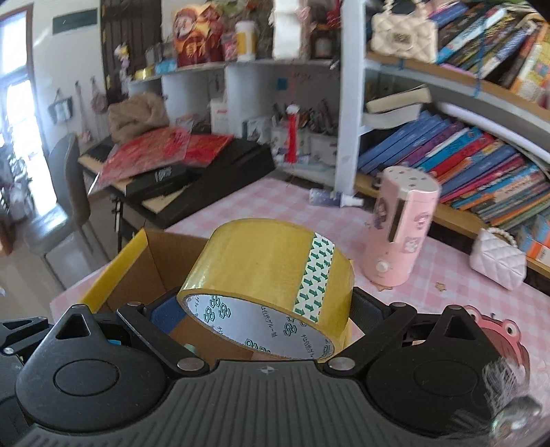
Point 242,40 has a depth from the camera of 22.5 in.
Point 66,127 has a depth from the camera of 64.4 in.
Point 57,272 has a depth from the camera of 52.8 in.
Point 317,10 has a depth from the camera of 17.9 in.
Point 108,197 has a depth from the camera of 86.8 in.
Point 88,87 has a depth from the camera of 65.1 in.
